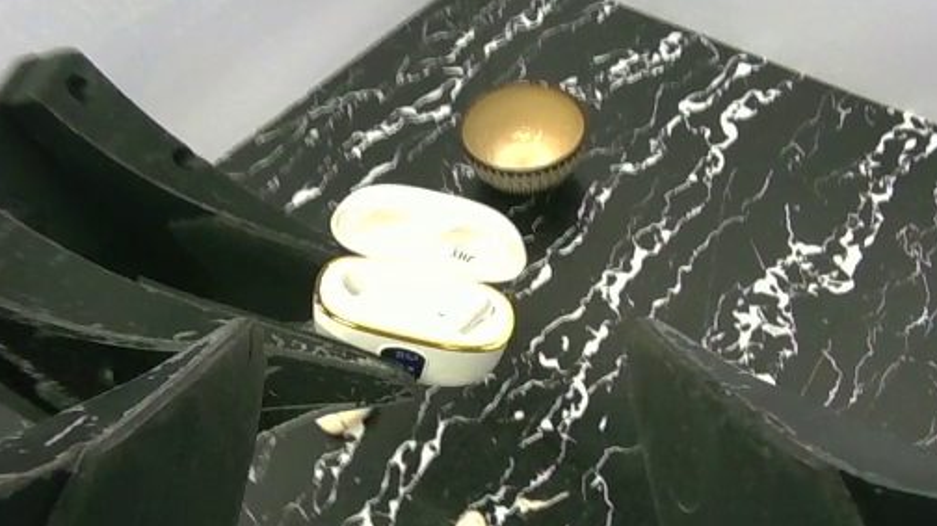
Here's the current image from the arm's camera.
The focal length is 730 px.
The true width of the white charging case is 49 millimetres.
